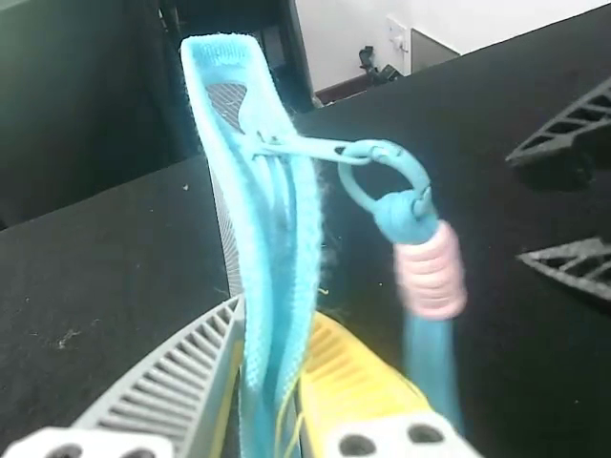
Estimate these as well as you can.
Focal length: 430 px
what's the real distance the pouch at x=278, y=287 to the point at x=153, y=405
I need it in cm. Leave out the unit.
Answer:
3.7
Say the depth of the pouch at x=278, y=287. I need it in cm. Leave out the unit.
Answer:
10.3
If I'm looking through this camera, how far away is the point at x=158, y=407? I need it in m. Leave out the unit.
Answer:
0.079
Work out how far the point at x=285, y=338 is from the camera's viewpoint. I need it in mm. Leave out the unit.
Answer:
99
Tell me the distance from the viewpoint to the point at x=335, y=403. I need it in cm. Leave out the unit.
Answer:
8.6
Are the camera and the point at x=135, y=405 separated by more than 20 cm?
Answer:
No.
